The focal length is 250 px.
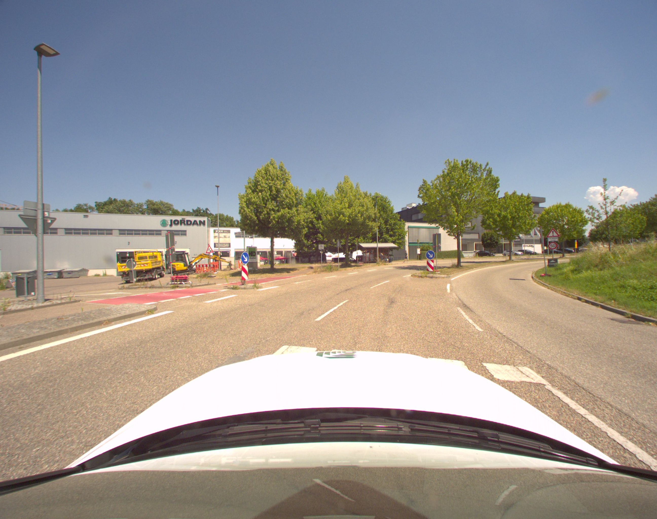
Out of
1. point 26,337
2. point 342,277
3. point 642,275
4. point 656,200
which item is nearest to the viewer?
point 26,337

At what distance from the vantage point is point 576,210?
35453mm

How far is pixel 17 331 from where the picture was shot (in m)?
4.74

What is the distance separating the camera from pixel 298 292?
10.5m

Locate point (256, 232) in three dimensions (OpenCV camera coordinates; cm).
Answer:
(-701, -234, 2253)

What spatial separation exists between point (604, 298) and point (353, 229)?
1810 cm

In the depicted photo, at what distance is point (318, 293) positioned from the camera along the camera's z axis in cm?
1025

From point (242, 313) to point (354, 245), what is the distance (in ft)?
98.9

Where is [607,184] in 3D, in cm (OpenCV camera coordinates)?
(1369, -361, 1228)

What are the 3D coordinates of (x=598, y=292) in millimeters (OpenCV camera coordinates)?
(8911, 1144, 8266)

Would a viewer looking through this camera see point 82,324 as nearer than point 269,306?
Yes

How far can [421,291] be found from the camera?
34.6 ft

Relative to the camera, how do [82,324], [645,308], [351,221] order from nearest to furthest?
[82,324] → [645,308] → [351,221]

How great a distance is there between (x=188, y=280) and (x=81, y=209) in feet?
317

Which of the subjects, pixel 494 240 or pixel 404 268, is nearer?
pixel 404 268

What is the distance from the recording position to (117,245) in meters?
45.1

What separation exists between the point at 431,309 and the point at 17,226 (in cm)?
6446

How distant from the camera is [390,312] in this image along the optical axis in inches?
270

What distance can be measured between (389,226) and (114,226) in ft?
161

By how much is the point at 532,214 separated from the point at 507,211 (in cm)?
317

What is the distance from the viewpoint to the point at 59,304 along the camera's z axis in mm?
8013

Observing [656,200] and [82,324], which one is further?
[656,200]

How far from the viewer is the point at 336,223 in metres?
26.4
